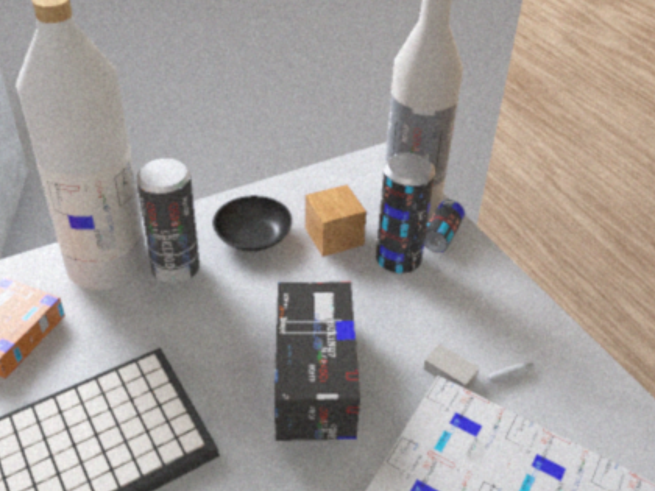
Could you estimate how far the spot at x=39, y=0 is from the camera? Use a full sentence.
From where the picture was taken, the spot at x=39, y=0 is about 62.7 cm away.
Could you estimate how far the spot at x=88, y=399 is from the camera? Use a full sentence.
From where the picture was taken, the spot at x=88, y=399 is about 69.6 cm away.
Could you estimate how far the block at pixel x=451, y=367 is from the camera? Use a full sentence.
From where the picture was taken, the block at pixel x=451, y=367 is about 73.1 cm away.
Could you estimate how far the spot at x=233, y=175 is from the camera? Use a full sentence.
From where the picture was taken, the spot at x=233, y=175 is about 228.1 cm away.
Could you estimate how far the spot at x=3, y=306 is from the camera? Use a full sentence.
From where the picture was taken, the spot at x=3, y=306 is about 75.5 cm away.
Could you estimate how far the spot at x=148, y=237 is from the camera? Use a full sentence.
From where the picture was taken, the spot at x=148, y=237 is about 78.2 cm away.
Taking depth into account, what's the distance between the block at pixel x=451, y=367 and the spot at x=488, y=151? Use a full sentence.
The segment joining the block at pixel x=451, y=367 and the spot at x=488, y=151 has a length of 177.5 cm.
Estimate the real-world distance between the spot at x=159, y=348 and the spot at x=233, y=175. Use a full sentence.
A straight line from the spot at x=159, y=348 to the spot at x=233, y=175 would be 157.6 cm long.
